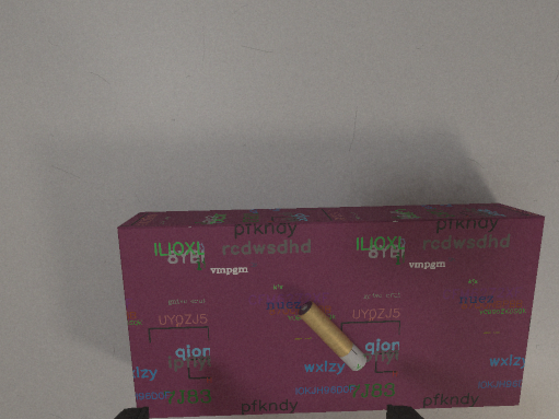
Straight-line distance, the spot at <216, 298> to the box at pixel <363, 272>: 8 centimetres.
The camera depth at the spot at <297, 169> is 24 centimetres.
The distance of the battery at pixel <333, 336> from the spot at <54, 51> is about 22 centimetres.
The distance of the spot at <519, 294> from the spot at <374, 294> is about 8 centimetres.
From where the picture was taken, the box at pixel <363, 272> is about 21 centimetres away.
